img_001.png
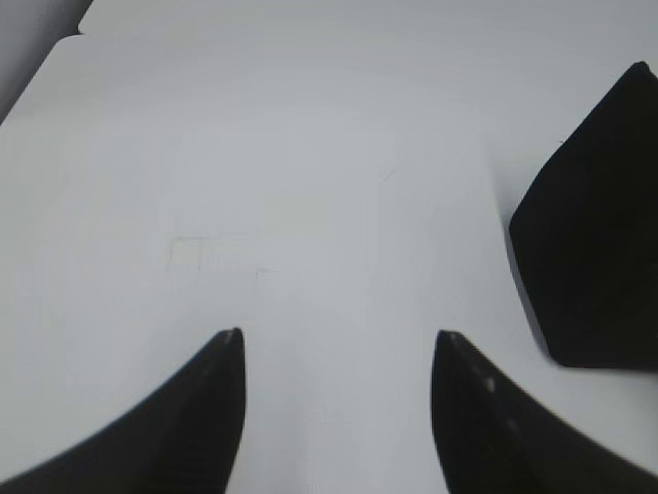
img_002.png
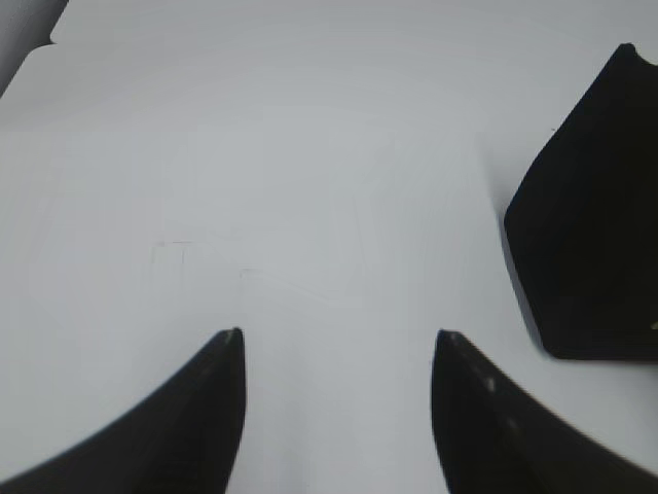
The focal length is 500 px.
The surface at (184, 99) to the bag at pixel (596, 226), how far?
Approximately 37.1 cm.
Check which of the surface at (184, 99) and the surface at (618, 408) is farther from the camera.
The surface at (184, 99).
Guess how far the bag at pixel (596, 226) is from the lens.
Approximately 27.9 cm.
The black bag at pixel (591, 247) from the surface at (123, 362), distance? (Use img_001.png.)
Approximately 28.2 cm.
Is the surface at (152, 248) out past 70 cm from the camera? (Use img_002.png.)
Nope.
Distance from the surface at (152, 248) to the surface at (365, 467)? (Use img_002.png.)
Approximately 20.6 cm.
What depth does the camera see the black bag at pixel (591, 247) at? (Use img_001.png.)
Approximately 29.1 cm.
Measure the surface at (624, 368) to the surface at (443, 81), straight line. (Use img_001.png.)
Approximately 32.7 cm.
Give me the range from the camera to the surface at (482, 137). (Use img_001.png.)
Approximately 47.0 cm.
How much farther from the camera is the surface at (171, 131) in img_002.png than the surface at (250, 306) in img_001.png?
11.4 cm.
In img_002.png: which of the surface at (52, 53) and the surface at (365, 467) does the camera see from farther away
The surface at (52, 53).
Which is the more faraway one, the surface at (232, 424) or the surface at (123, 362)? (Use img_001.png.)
The surface at (123, 362).
